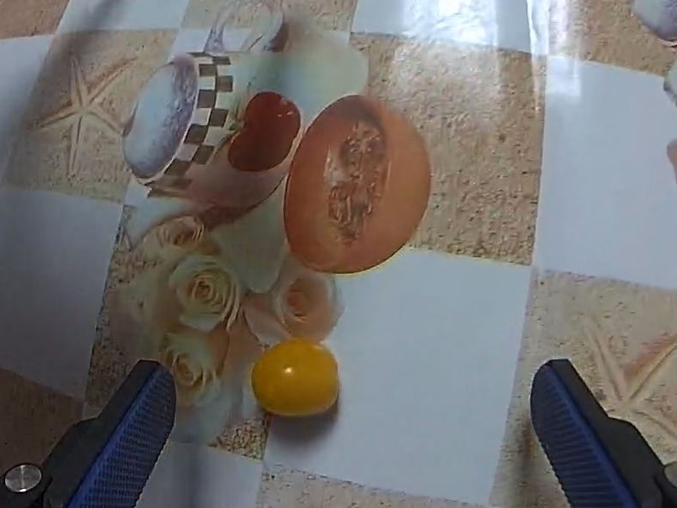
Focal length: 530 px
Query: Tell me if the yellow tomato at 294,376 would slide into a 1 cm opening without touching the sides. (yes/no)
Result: no
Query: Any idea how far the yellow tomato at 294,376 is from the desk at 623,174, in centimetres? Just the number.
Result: 10.8
